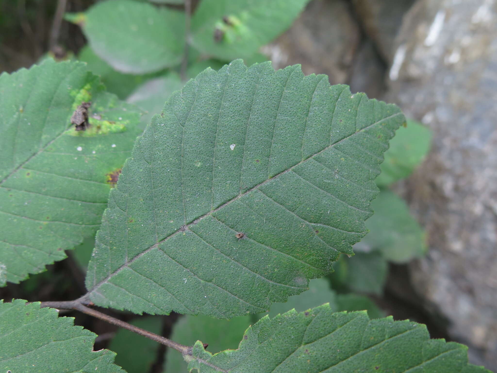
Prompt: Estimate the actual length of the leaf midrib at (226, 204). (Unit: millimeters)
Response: Roughly 70 mm.

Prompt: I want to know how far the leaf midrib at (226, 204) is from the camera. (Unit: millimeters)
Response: I'd say 81 mm.

